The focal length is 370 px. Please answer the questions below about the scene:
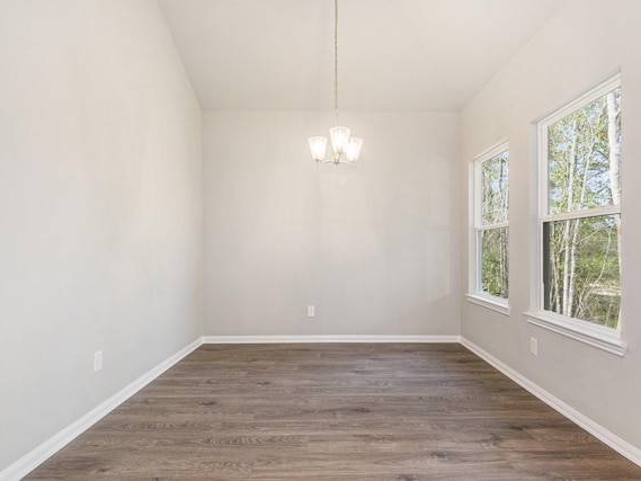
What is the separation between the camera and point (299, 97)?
423 centimetres

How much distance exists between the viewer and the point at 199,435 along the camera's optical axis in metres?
2.25

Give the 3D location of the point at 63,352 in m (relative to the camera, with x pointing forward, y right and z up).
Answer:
(2.18, -1.47, -0.64)

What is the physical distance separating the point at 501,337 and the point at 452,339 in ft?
3.48

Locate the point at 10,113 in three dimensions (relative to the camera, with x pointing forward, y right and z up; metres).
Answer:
(1.80, -1.46, 0.60)

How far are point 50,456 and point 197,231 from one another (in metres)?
2.61

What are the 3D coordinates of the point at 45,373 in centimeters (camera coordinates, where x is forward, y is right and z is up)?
(205, -147, -71)

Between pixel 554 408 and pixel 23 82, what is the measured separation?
3.66 m

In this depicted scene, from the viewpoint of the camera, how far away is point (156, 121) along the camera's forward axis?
3315 mm

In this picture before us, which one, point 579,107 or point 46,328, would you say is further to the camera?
point 579,107

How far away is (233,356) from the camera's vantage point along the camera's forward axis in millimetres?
3885

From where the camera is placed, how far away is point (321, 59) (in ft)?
12.5

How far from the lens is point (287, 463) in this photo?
6.38 feet

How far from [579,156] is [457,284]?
2.20 m

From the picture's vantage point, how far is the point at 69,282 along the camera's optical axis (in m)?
2.22

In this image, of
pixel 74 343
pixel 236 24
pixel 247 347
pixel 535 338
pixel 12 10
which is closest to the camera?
pixel 12 10

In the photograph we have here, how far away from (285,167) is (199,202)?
1.08 metres

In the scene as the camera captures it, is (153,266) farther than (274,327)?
No

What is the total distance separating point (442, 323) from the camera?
173 inches

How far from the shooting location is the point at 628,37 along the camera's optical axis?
1.96 metres

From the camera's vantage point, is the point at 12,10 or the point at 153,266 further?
the point at 153,266

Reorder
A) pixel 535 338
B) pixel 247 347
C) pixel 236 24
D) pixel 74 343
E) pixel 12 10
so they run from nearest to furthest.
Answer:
1. pixel 12 10
2. pixel 74 343
3. pixel 535 338
4. pixel 236 24
5. pixel 247 347

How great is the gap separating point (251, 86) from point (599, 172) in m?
3.33
